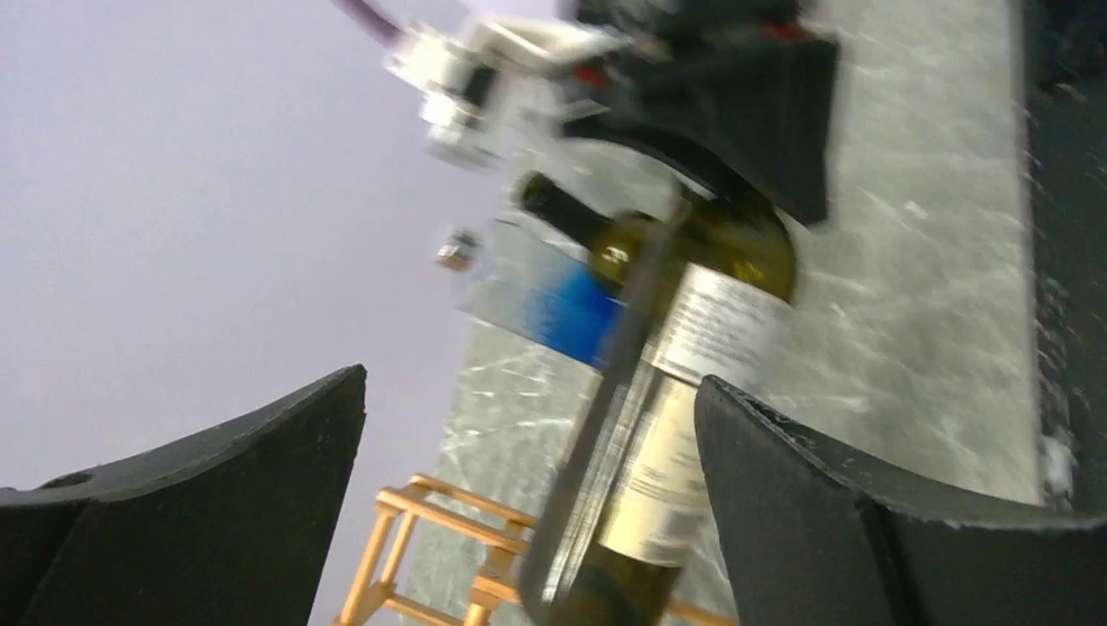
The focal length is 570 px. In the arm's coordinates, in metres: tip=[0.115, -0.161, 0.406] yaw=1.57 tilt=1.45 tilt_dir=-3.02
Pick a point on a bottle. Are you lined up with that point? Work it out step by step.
Bottle: pixel (679, 431)
Where the gripper would land if it went straight down: (924, 541)
Gap right in the image: about -0.017 m
Gap up in the image: about 0.015 m
Image right, in the arm's axes = (cos(yaw), sin(yaw)) = (cos(1.57), sin(1.57)) = (0.001, 1.000)
Image up, in the arm's axes = (-sin(yaw), cos(yaw)) = (-1.000, 0.001)
Move = gap right * image right + gap up * image up = -0.017 * (0.001, 1.000) + 0.015 * (-1.000, 0.001) = (-0.015, -0.017) m
Target = tip + move = (0.115, -0.161) + (-0.015, -0.017) = (0.100, -0.178) m
Distance to move = sqrt((-0.015)^2 + (-0.017)^2) = 0.023 m
Lined up (within 0.02 m)? 0.023 >= 0.02, so no
